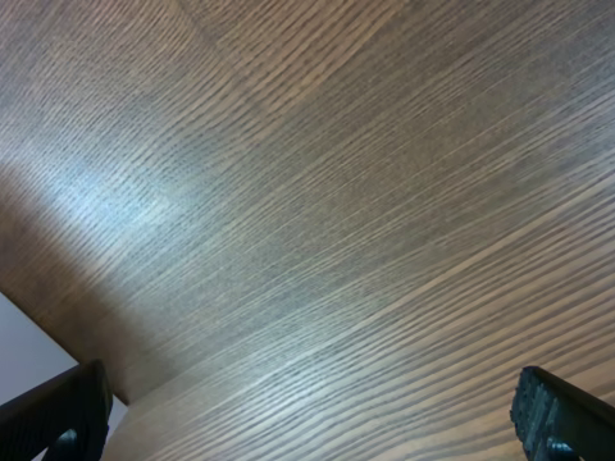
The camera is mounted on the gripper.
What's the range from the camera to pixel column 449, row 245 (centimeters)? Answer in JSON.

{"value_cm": 22.3}

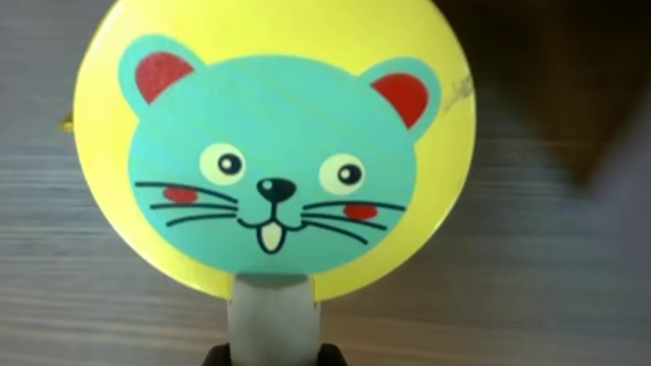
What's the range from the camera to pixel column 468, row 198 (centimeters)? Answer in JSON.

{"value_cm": 14.3}

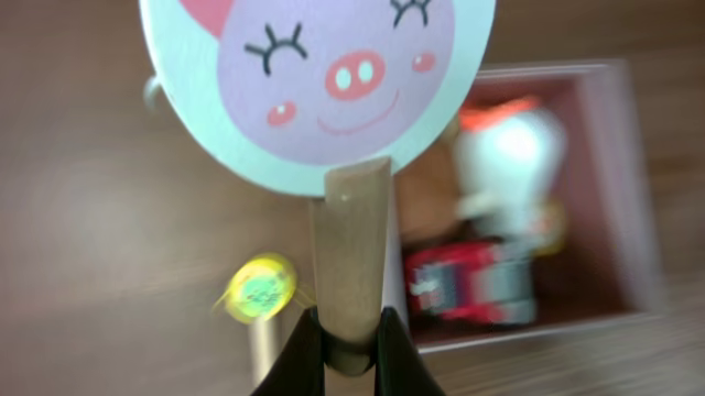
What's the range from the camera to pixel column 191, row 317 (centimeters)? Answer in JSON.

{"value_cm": 30.9}

